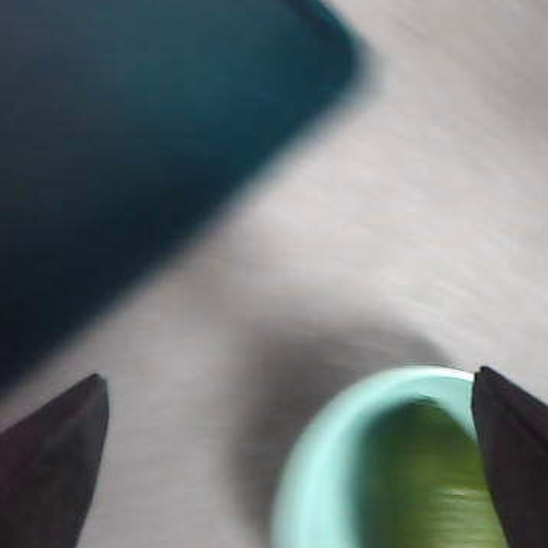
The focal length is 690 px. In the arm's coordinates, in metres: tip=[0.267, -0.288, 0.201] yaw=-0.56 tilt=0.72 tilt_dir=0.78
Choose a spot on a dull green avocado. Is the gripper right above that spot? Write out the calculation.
Dull green avocado: at (428, 521)
Where the gripper would land: (214, 438)
Error right in the picture ≈ 0.074 m
Error up in the picture ≈ -0.030 m
Picture right, in the arm's axes = (cos(yaw), sin(yaw)) = (cos(-0.56), sin(-0.56)) = (0.847, -0.531)
Picture up, in the arm's axes = (-sin(yaw), cos(yaw)) = (0.531, 0.847)
Move = error right · picture right + error up · picture up = 0.074 · (0.847, -0.531) + (-0.030) · (0.531, 0.847) = (0.047, -0.065) m
Target = tip + move = (0.267, -0.288) + (0.047, -0.065) = (0.314, -0.353) m
Length of the move = √(0.047² + (-0.065)²) = 0.080 m
Lined up (within 0.02 m)? 0.080 ≥ 0.02, so no
